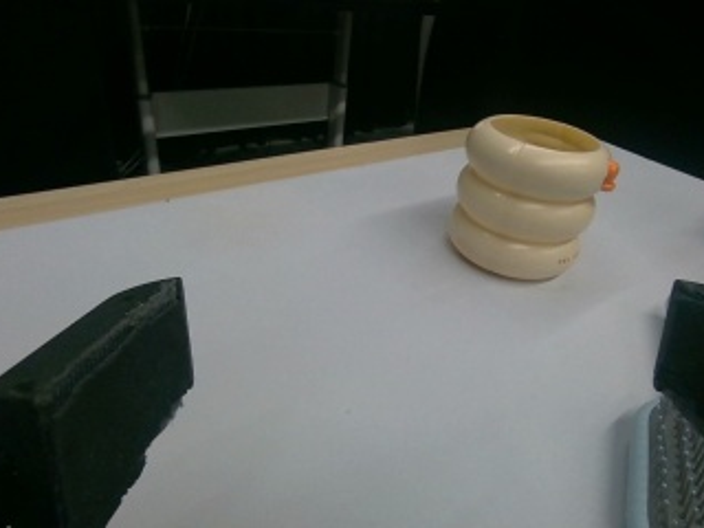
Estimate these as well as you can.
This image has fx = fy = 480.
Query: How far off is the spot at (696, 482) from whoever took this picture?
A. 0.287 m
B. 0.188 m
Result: B
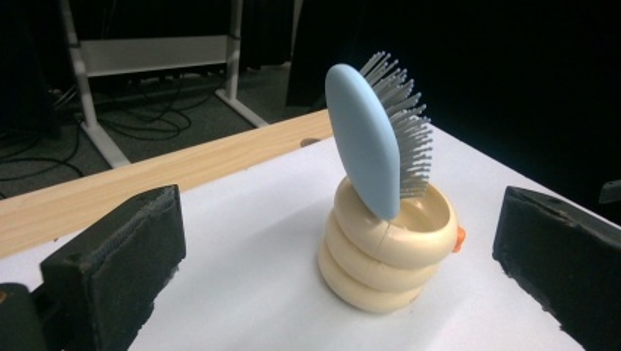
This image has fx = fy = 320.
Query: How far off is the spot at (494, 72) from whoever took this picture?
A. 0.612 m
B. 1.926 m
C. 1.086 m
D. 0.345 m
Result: C
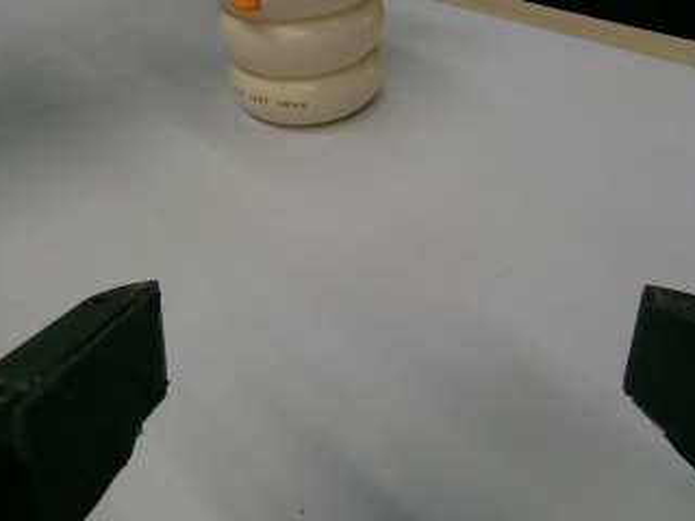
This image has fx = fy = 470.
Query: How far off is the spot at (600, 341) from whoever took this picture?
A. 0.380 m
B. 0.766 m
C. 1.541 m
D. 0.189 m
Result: D
